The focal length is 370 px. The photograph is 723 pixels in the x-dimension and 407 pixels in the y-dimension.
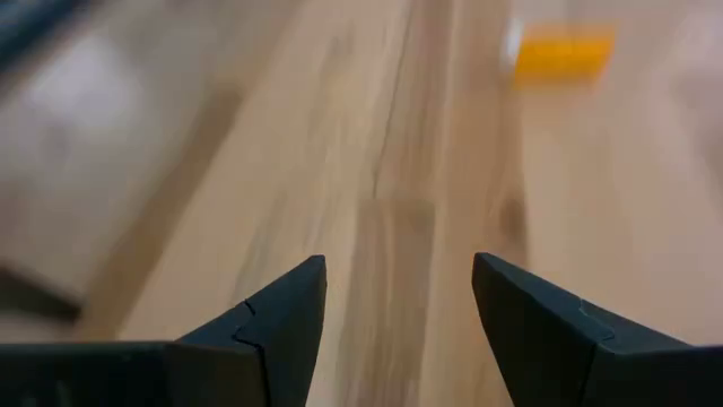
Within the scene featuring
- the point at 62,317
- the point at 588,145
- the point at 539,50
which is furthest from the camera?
the point at 539,50

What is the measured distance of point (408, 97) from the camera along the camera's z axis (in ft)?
0.77

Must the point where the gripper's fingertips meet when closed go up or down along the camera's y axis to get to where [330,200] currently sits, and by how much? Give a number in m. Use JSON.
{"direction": "up", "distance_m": 0.022}

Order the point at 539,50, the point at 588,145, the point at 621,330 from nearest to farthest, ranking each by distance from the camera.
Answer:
the point at 621,330, the point at 588,145, the point at 539,50

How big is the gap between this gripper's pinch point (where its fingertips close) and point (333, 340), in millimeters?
57

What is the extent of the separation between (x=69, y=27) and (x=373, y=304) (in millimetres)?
393

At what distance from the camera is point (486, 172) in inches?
7.57

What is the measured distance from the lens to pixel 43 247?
0.620 feet

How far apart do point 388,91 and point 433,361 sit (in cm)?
16.8

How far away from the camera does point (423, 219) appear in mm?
179

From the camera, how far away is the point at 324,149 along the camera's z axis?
8.36 inches

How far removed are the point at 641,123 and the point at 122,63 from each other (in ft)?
1.21

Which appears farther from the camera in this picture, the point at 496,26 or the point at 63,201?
the point at 496,26

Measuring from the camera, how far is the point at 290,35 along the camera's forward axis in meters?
0.29

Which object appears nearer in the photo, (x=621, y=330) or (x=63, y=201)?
(x=621, y=330)

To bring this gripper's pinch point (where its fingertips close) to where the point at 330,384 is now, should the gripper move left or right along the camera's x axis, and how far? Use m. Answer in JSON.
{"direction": "left", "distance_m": 0.023}

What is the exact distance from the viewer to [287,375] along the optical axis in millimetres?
72

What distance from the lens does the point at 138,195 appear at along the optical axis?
0.20 m

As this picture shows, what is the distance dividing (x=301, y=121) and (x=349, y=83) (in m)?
0.05

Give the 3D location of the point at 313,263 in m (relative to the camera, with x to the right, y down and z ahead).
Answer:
(-0.014, 0.015, 0.097)

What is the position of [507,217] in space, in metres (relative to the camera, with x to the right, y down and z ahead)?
(0.068, 0.005, 0.175)

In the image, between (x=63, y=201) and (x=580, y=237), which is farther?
(x=63, y=201)

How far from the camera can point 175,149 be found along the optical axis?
0.734 feet

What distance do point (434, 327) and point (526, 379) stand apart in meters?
0.07

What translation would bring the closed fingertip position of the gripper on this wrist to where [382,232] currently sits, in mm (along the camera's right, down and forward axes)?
(-2, -7, 67)

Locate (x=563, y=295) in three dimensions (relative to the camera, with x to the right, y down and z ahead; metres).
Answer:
(0.041, 0.018, 0.076)
